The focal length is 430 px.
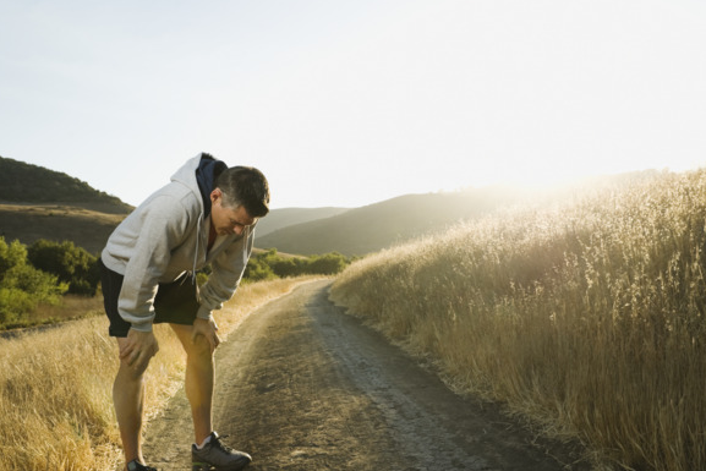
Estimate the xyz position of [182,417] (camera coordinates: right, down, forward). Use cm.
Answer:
(-174, 187, 432)

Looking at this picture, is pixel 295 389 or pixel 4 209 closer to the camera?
pixel 295 389

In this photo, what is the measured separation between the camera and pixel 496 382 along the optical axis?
4.07 meters

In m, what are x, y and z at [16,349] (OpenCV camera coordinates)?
(-5.85, 1.99, 7.33)

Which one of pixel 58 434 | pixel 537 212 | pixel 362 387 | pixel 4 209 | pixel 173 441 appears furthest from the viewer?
pixel 4 209

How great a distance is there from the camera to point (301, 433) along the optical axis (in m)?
3.58

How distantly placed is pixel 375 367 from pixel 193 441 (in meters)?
2.54

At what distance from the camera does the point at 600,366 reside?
3036mm

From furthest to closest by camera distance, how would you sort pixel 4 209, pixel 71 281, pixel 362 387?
pixel 4 209 → pixel 71 281 → pixel 362 387

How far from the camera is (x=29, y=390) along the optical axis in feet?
13.8

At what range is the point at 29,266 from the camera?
89.0 feet

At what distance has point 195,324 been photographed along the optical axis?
10.4 ft

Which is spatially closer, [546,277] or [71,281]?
[546,277]

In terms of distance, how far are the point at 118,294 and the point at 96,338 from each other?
419cm

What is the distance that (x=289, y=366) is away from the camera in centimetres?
610

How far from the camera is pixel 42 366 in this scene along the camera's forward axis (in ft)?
15.5

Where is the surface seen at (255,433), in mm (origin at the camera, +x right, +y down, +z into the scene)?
(-864, 1753, 3722)

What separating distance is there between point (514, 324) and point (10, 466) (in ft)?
13.9

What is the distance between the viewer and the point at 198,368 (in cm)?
318

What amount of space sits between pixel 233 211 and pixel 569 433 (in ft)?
9.01

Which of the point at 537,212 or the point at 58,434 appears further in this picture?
the point at 537,212

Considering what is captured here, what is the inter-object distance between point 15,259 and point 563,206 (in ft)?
99.1

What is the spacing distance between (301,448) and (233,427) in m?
1.00
